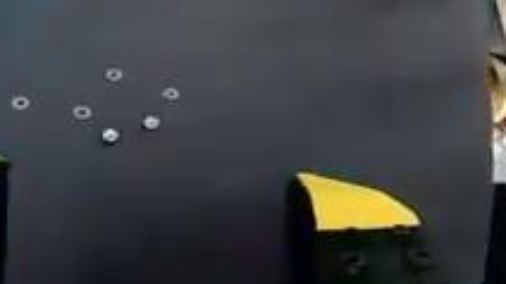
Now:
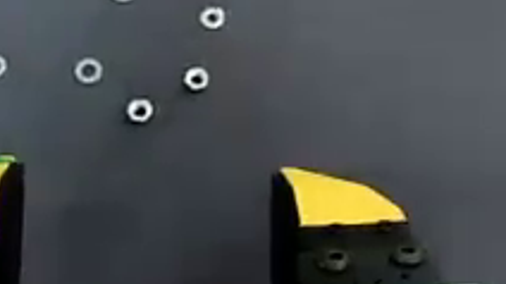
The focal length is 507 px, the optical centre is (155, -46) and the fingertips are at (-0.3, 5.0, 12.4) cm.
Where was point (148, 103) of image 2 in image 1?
[115, 131]
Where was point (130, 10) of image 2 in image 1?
[116, 84]
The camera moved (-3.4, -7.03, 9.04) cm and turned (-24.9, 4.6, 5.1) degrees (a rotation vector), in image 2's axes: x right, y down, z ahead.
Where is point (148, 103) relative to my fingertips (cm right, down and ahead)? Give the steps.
In image 1: (115, 131)
Lens distortion: small
With the camera's turn undone = (115, 131) rotated by (24.9, -4.6, -5.1) degrees = (82, -91)
Disparity in y = -91 - 103 = -194 px
Pixels from centre = -91 - (-46) = -45 px
Depth = (focal length * move down - pixels from centre * move ahead) / disparity = (507 * (-7.03) - (-45) * 9.04) / (-194) = (-3564.21 - (-406.8)) / (-194) = -3157.41 / (-194) = 16.3 cm
Right of the camera = (x - centre x) * depth / focal length = (148 - 155) * 16.3 / 507 = -0.2 cm
Down from the camera = (y - centre y) * depth / focal length = (103 - (-46)) * 16.3 / 507 = 4.8 cm
Offset = (right, down, depth) - fingertips = (-0.2, 4.8, 16.3) - (-0.3, 5.0, 12.4) = (0.1, -0.2, 3.9) cm
Between the fingers? no
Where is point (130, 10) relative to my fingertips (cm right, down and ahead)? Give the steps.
In image 1: (116, 84)
Lens distortion: small
With the camera's turn undone = (116, 84) rotated by (24.9, -4.6, -5.1) degrees = (77, -135)
Disparity in y = -135 - 10 = -145 px
Pixels from centre = -135 - (-46) = -89 px
Depth = (focal length * move down - pixels from centre * move ahead) / disparity = (507 * (-7.03) - (-89) * 9.04) / (-145) = (-3564.21 - (-804.56)) / (-145) = -2759.65 / (-145) = 19.0 cm
Right of the camera = (x - centre x) * depth / focal length = (130 - 155) * 19.0 / 507 = -0.9 cm
Down from the camera = (y - centre y) * depth / focal length = (10 - (-46)) * 19.0 / 507 = 2.1 cm
Offset = (right, down, depth) - fingertips = (-0.9, 2.1, 19.0) - (-0.3, 5.0, 12.4) = (-0.6, -2.9, 6.6) cm
Between the fingers? no
